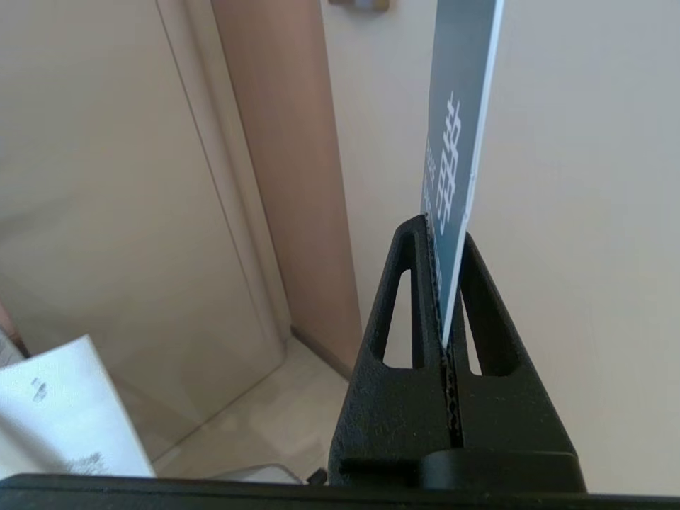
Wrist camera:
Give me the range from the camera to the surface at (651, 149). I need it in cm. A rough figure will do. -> Looks like 32 centimeters.
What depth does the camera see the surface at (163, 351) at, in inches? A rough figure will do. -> Looks like 36 inches.
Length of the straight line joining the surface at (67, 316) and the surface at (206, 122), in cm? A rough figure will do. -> My estimate is 39 centimeters.
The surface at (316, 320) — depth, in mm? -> The depth is 1113 millimeters.
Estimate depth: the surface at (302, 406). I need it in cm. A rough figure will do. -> Somewhere near 105 centimeters.
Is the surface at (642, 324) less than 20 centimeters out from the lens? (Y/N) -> N
